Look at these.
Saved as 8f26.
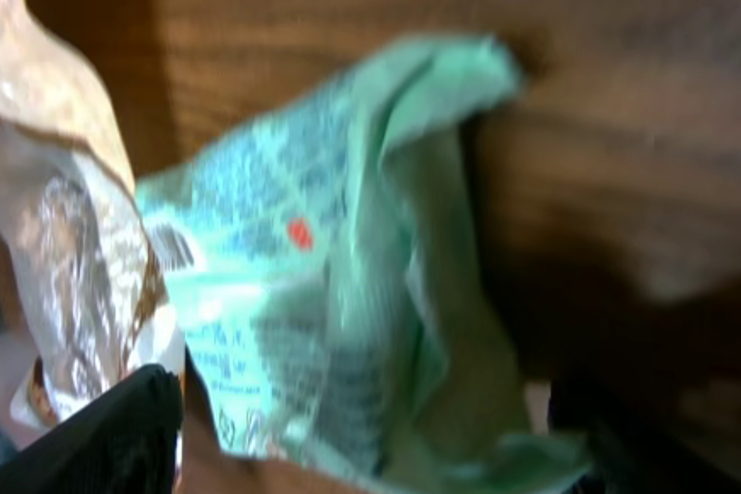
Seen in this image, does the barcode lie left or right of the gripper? left
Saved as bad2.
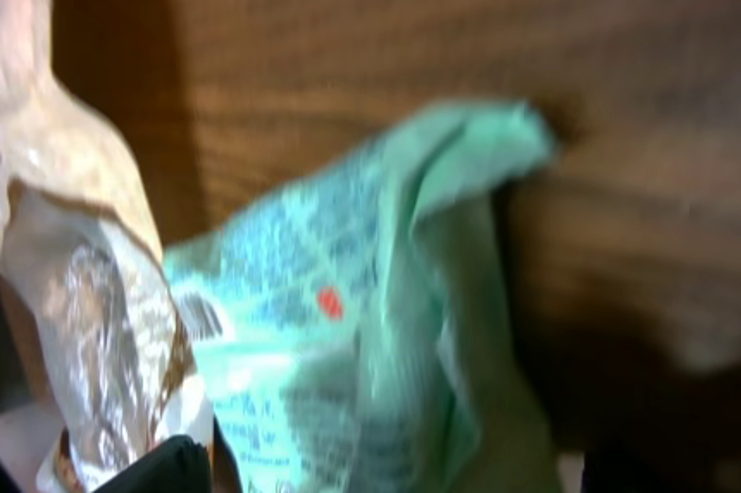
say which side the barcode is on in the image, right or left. left
